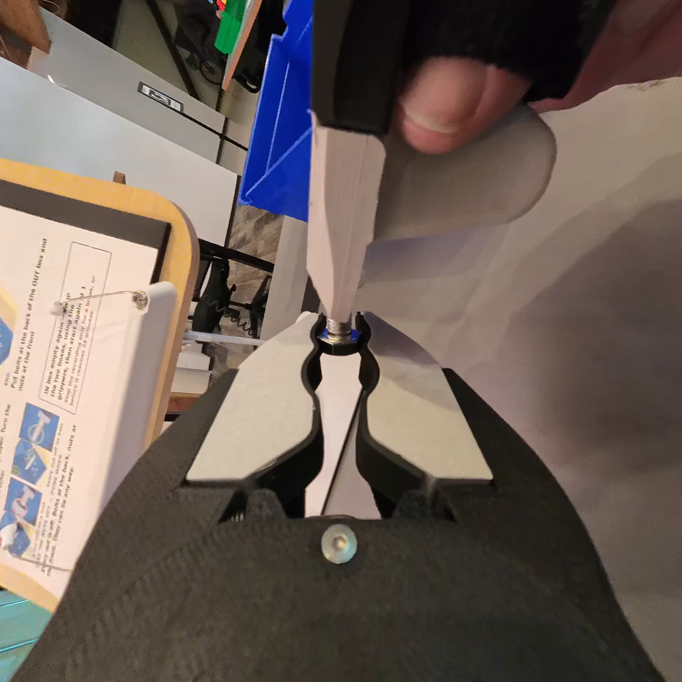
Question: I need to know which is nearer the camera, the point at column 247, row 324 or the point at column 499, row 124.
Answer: the point at column 499, row 124

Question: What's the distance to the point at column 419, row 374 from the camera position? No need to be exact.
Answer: 0.09 m

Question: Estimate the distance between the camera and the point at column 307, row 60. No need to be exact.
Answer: 0.37 m

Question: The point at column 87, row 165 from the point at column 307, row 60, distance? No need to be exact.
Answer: 4.48 m

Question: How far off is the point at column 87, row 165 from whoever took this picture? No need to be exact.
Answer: 3.36 m

